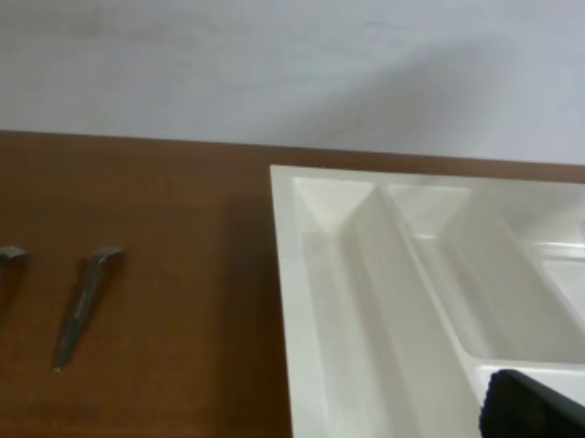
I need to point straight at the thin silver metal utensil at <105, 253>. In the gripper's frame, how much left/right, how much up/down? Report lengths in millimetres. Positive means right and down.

(-103, 141)

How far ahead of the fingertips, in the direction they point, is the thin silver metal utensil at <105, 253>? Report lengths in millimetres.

291

